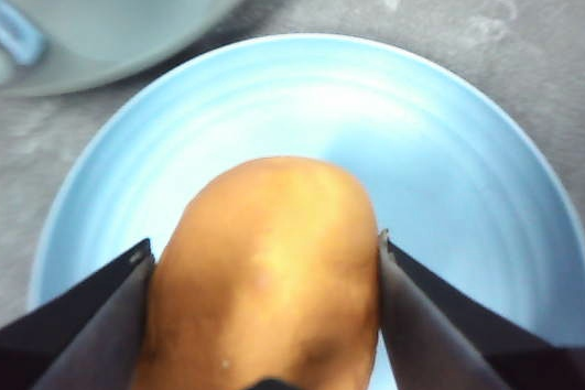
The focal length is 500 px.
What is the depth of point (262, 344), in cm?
9.1
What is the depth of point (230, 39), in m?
0.240
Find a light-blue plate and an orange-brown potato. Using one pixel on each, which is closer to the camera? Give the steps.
Light-blue plate: pixel (466, 193), depth ≈ 20.3 cm
Orange-brown potato: pixel (262, 290), depth ≈ 9.5 cm
Comparison: 9.5 < 20.3
Closer: orange-brown potato
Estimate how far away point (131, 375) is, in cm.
11.3
